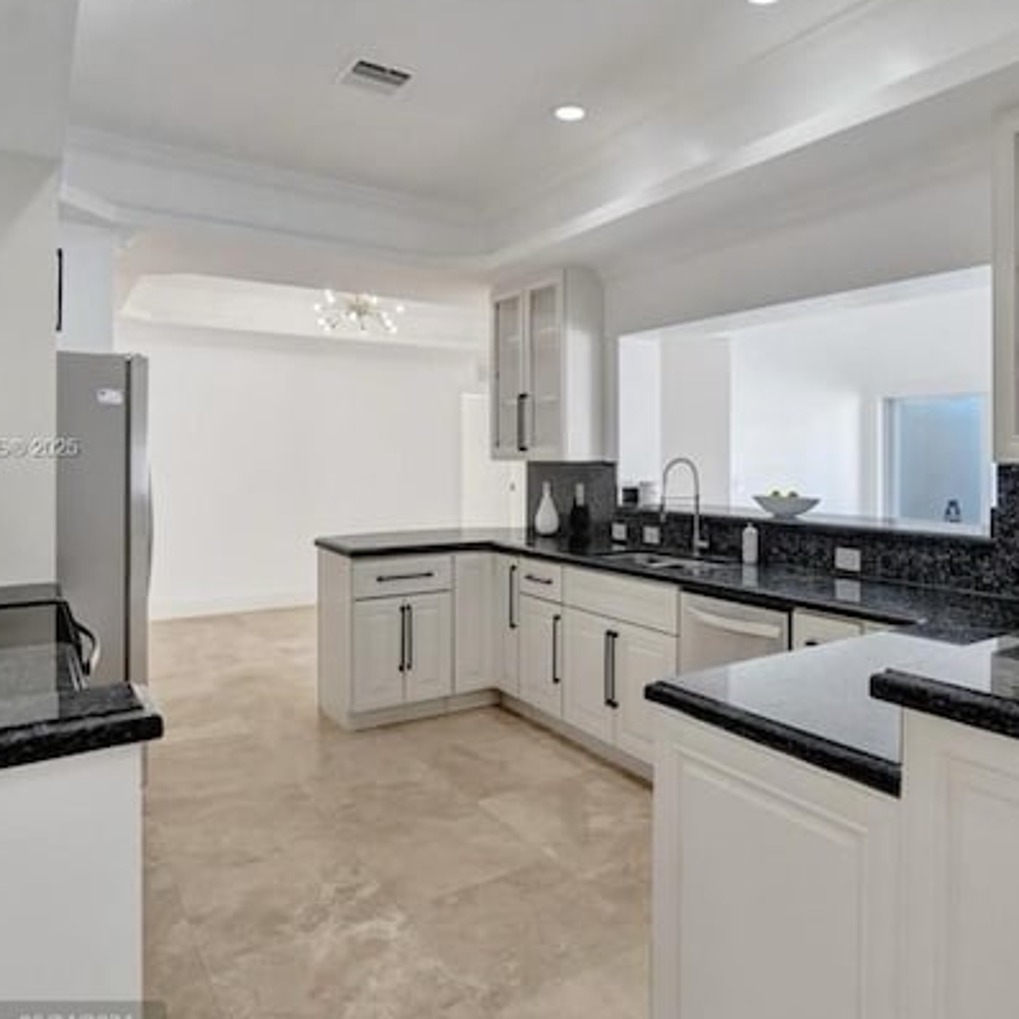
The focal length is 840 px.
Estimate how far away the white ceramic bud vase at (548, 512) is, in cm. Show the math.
Opposite edges: (547, 481), (544, 537)
Real size ≈ 32.2 cm
Size in the image = √((547 − 544)² + (537 − 481)²) = 56 px
Depth = focal length × real size / size in the image = 840 × 32.2 / 56 = 483.0 cm
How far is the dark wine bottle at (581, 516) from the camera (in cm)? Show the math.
Opposite edges: (578, 481), (581, 550)
Real size ≈ 39.1 cm
Size in the image = √((581 − 578)² + (550 − 481)²) = 69 px
Depth = focal length × real size / size in the image = 840 × 39.1 / 69 = 476.0 cm
